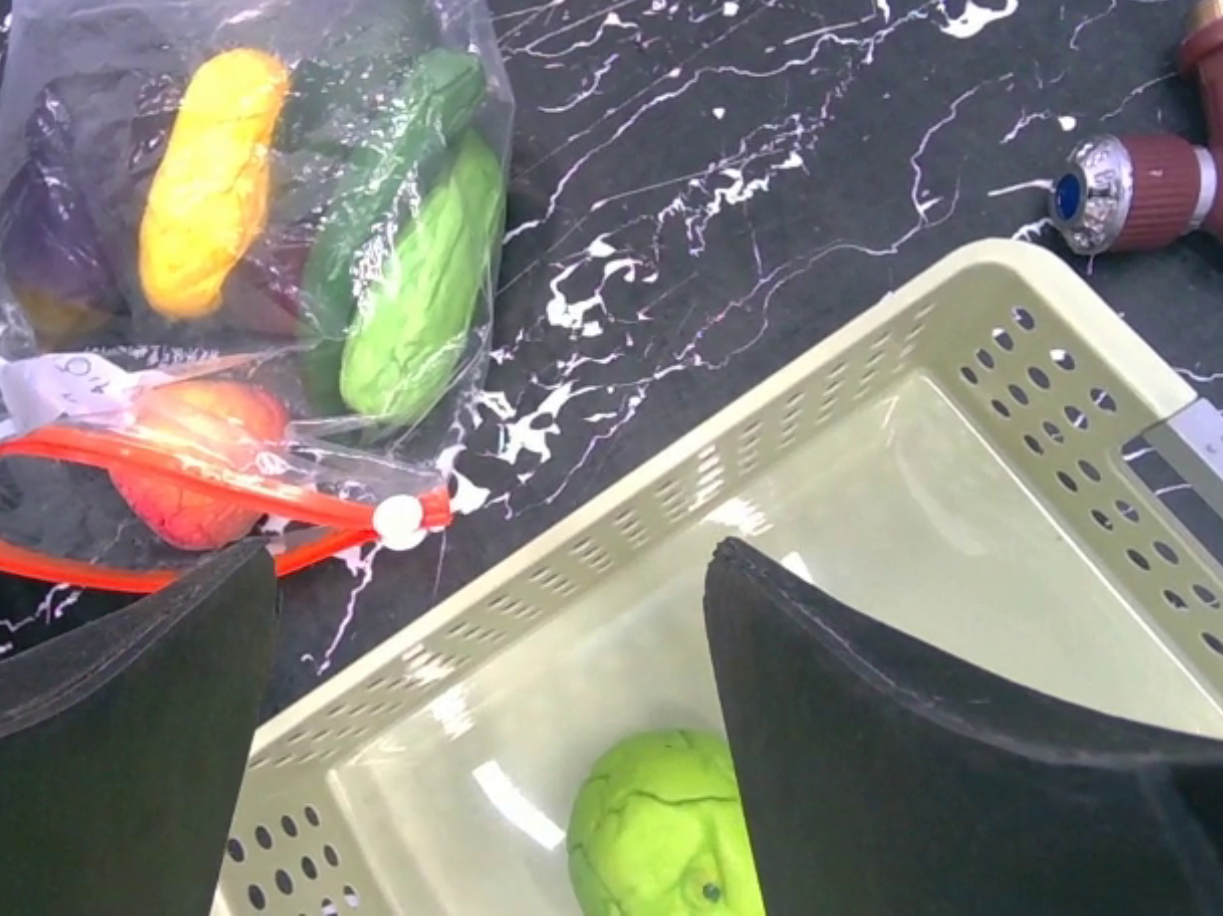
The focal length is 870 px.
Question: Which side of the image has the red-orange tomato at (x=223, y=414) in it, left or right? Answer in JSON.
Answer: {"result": "left"}

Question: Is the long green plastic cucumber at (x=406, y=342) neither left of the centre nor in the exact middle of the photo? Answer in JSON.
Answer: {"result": "no"}

